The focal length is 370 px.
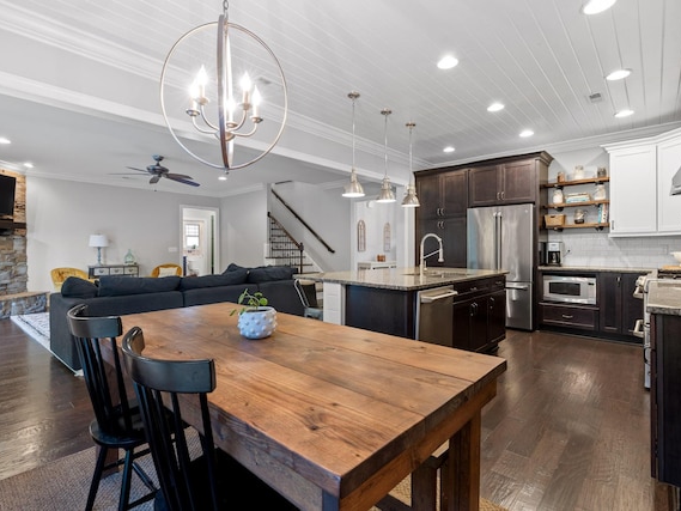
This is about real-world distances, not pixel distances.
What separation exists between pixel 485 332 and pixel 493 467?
79.4 inches

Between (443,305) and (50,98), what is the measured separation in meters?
3.22

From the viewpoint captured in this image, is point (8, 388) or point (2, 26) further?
point (8, 388)

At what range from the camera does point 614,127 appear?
14.9 feet

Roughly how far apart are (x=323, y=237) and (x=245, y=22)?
659 centimetres

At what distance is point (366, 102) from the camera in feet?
12.0

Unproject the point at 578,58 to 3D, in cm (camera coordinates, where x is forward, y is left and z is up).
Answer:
(287, -188, 156)

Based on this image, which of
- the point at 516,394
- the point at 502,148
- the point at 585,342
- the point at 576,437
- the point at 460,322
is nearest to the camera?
the point at 576,437

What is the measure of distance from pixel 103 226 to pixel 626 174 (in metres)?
9.08

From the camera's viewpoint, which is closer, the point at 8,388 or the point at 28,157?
the point at 8,388

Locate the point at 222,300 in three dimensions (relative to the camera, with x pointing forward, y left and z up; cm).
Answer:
(418, 135, -52)

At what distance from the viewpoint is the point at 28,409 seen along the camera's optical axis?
8.69 ft

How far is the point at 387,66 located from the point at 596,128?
3.24 metres

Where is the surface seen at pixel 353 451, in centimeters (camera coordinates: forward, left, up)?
(69, -3, -37)

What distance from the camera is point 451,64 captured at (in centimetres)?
295

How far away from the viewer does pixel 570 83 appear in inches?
131

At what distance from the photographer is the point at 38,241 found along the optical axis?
22.8 ft

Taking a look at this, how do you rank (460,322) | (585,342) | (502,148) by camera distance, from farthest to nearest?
(502,148) → (585,342) → (460,322)

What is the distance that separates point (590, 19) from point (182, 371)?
3.12 m

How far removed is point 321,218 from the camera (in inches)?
347

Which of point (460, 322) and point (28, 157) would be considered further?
point (28, 157)

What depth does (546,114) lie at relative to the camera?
4085 mm

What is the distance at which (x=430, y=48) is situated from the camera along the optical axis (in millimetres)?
2717
